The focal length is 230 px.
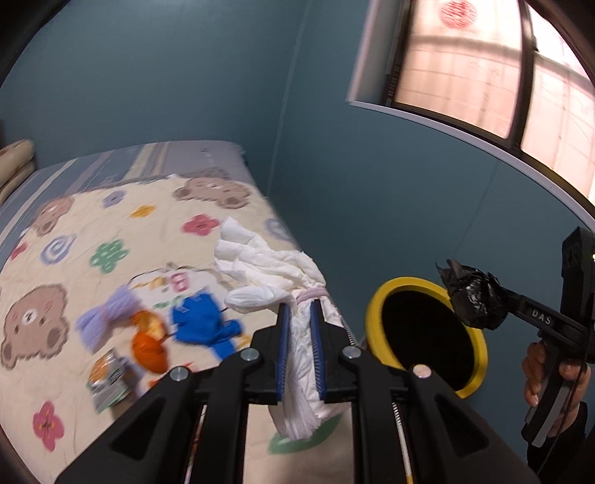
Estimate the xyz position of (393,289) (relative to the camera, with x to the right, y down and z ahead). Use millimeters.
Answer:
(183, 69, 405)

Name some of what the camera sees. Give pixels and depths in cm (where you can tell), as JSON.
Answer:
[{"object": "black bag", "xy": [474, 298], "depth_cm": 13.6}, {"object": "blue glove", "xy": [201, 322], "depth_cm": 28.3}, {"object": "window", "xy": [502, 75]}, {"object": "crumpled white plastic bag", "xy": [268, 266], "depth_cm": 14.9}, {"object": "snack packet", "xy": [108, 376]}, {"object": "bear-patterned quilt", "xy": [56, 317]}]

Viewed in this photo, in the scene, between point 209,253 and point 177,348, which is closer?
point 177,348

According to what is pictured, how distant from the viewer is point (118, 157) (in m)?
0.956

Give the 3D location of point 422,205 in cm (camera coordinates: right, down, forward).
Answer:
(35.8, -13.6, 57.5)

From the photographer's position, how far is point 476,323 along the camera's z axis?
0.419 ft

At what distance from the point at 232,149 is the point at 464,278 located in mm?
1376

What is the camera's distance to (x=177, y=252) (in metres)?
0.410

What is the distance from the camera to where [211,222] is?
1.617ft

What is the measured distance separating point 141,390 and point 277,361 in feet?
0.884

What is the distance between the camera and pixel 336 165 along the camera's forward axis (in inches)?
37.42

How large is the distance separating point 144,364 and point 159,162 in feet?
3.322

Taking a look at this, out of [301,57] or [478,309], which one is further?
[301,57]

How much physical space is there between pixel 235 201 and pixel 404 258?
0.527 meters

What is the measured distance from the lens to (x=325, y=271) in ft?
3.640

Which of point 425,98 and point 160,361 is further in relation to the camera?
point 425,98

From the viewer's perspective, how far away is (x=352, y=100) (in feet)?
2.577

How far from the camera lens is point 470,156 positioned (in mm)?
404
